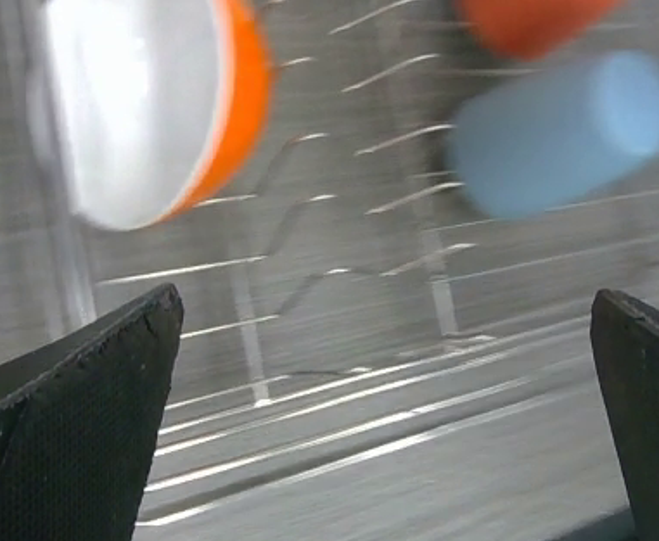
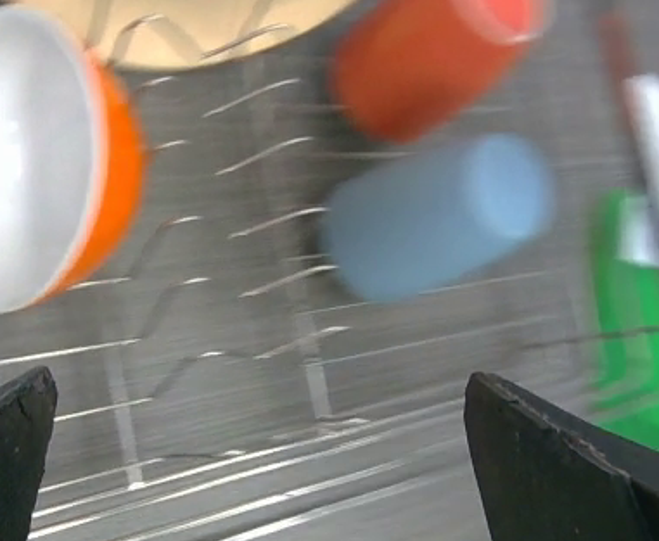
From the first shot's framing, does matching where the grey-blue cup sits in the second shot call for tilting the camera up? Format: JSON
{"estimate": "yes"}

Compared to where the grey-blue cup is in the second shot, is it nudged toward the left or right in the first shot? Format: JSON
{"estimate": "right"}

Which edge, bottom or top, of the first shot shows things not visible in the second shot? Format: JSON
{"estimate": "bottom"}

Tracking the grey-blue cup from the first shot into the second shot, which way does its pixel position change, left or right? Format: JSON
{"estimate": "left"}

